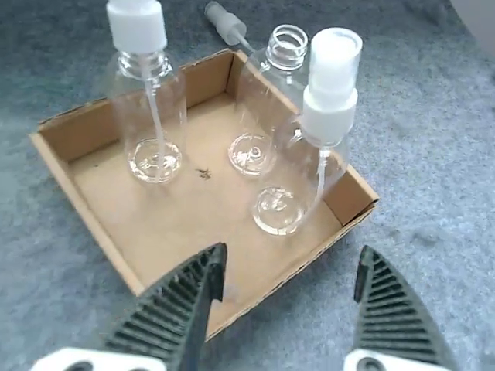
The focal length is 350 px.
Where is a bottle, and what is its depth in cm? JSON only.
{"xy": [147, 85], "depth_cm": 16.9}
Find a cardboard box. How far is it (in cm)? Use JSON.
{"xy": [148, 228], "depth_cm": 23.0}
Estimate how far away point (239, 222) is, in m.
0.244
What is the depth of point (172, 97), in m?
0.186
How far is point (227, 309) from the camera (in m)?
0.216
